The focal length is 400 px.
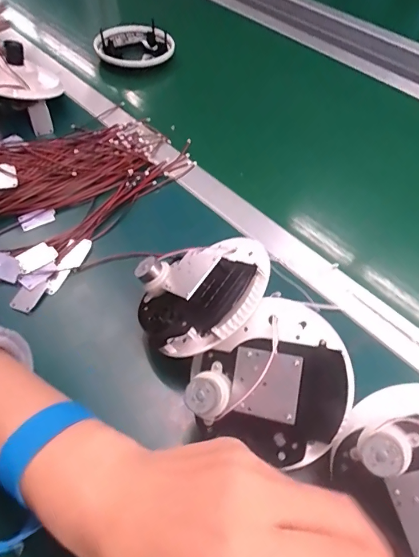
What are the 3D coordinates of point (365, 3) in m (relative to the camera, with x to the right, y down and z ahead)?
(0.507, -0.896, 1.313)

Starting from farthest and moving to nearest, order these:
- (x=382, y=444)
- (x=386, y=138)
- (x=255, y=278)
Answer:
(x=386, y=138) → (x=255, y=278) → (x=382, y=444)

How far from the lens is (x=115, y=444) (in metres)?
0.190

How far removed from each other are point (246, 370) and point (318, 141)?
0.961 metres

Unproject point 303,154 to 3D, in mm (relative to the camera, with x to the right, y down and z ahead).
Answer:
(266, -349, 1138)

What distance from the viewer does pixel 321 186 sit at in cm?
119.2

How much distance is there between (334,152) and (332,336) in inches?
36.89

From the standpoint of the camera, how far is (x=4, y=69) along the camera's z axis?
1.754ft

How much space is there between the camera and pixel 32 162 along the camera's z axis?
473 millimetres

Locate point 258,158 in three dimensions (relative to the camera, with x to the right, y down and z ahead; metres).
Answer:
(0.133, -0.328, 1.101)

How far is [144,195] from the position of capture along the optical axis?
492 millimetres

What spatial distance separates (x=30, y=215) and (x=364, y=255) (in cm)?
104.3

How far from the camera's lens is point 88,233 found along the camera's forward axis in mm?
444

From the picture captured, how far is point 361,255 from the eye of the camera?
1.265 meters

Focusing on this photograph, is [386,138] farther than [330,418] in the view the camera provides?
Yes

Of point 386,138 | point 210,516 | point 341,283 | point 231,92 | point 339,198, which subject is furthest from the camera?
point 339,198

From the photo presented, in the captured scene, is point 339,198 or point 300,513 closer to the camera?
point 300,513

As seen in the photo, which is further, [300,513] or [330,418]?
[330,418]

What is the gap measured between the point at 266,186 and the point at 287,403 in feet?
3.212

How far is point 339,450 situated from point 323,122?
95.6 centimetres

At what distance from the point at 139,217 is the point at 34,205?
0.118 metres

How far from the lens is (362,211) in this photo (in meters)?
1.172

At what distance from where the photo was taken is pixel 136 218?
1.564 feet
